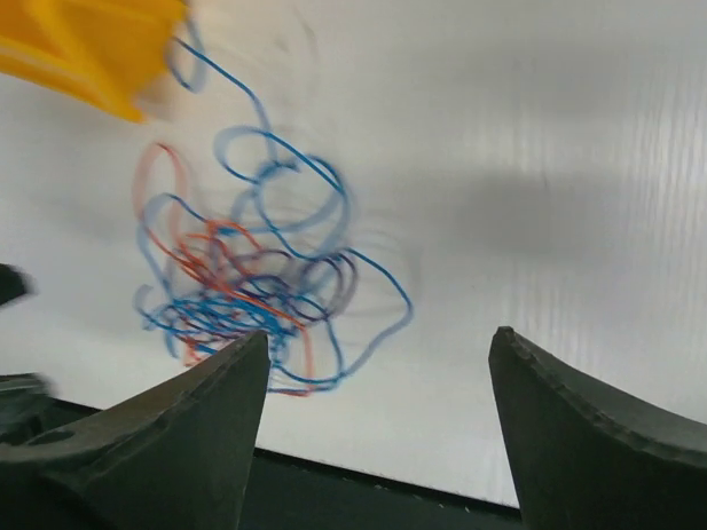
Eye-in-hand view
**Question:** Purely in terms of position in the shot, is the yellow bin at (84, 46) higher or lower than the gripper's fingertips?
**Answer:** Higher.

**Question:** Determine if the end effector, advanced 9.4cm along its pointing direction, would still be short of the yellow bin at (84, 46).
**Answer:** Yes.

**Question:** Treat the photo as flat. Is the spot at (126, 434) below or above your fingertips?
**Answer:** Below.

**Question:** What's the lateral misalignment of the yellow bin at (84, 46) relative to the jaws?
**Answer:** 0.12m to the left.

